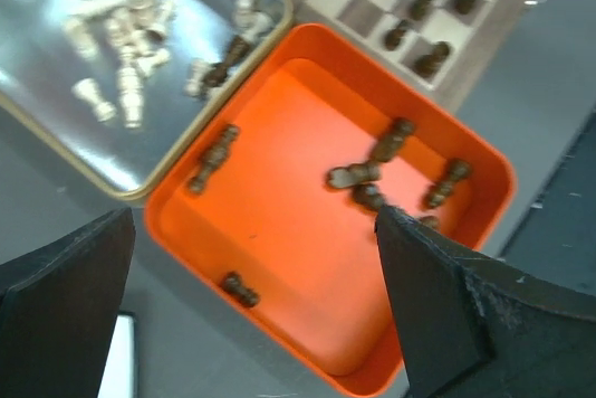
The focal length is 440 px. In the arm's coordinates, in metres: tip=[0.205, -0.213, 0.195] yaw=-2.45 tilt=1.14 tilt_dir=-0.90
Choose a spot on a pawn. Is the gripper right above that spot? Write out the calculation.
Pawn: pixel (394, 36)
Where the gripper would land: (246, 253)
Offset right in the image ≈ 0.108 m
Offset up in the image ≈ 0.154 m
Image right, in the arm's axes = (cos(yaw), sin(yaw)) = (cos(-2.45), sin(-2.45)) = (-0.770, -0.638)
Image up, in the arm's axes = (-sin(yaw), cos(yaw)) = (0.638, -0.770)
Move = offset right × image right + offset up × image up = 0.108 × (-0.770, -0.638) + 0.154 × (0.638, -0.770) = (0.015, -0.187) m
New position = tip + move = (0.205, -0.213) + (0.015, -0.187) = (0.220, -0.400) m
Distance to move = √(0.015² + (-0.187)²) = 0.188 m
Lined up (within 0.02 m)? 0.188 ≥ 0.02, so no
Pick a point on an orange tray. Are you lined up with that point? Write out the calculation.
Orange tray: pixel (309, 112)
Where the gripper would land: (246, 253)
Offset right in the image ≈ 0.049 m
Offset up in the image ≈ 0.109 m
Image right, in the arm's axes = (cos(yaw), sin(yaw)) = (cos(-2.45), sin(-2.45)) = (-0.770, -0.638)
Image up, in the arm's axes = (-sin(yaw), cos(yaw)) = (0.638, -0.770)
Move = offset right × image right + offset up × image up = 0.049 × (-0.770, -0.638) + 0.109 × (0.638, -0.770) = (0.032, -0.115) m
New position = tip + move = (0.205, -0.213) + (0.032, -0.115) = (0.237, -0.328) m
Distance to move = √(0.032² + (-0.115)²) = 0.119 m
Lined up (within 0.02 m)? 0.119 ≥ 0.02, so no
